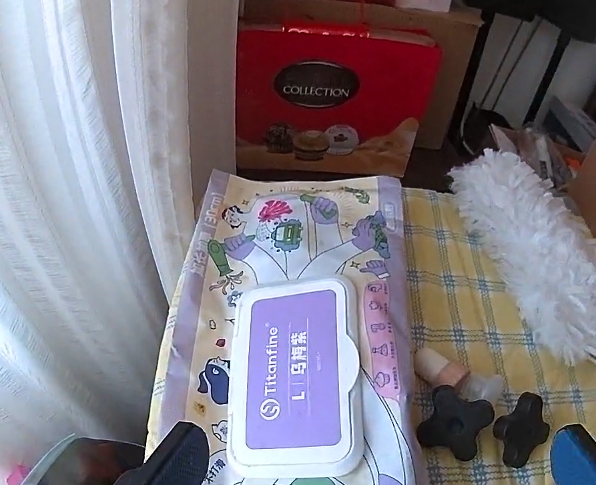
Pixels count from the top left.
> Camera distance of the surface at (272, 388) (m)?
~0.201 m
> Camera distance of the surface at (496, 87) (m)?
~0.949 m
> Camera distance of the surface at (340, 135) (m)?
~0.614 m
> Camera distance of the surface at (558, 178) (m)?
~0.640 m
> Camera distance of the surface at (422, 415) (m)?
~0.213 m
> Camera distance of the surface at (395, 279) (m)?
~0.240 m
